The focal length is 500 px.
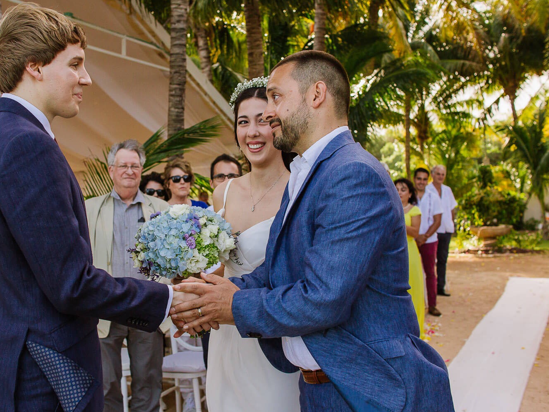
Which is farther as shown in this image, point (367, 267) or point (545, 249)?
point (545, 249)

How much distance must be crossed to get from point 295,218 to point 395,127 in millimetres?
22861

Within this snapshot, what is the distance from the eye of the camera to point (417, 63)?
10.8 m

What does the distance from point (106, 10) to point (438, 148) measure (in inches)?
722

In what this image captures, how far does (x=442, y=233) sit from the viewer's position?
9.81 meters

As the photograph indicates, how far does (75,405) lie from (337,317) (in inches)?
40.4

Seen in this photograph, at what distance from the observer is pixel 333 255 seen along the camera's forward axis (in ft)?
5.85

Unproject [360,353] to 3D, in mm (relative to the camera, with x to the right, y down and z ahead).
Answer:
(322, 552, 1867)

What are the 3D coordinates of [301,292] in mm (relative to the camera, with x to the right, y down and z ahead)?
(102, 326, 1863)

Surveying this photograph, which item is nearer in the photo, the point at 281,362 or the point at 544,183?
the point at 281,362

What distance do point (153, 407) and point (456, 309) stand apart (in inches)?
258

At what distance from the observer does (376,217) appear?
1.80 metres

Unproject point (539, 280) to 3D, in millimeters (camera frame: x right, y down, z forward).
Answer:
(6102, 1715, 11597)

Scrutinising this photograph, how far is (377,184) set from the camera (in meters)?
1.83

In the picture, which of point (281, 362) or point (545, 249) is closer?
point (281, 362)

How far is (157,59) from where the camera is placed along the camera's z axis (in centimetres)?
884

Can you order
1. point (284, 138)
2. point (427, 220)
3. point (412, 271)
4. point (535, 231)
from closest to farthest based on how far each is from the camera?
1. point (284, 138)
2. point (412, 271)
3. point (427, 220)
4. point (535, 231)

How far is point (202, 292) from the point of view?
88.9 inches

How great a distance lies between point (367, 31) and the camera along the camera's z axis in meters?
11.5

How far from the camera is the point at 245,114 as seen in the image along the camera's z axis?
10.7ft

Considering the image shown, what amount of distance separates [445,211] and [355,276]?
27.5 feet

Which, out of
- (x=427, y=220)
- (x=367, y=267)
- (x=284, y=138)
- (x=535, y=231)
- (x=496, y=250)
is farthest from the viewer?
(x=535, y=231)

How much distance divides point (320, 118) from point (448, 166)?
19.3 metres
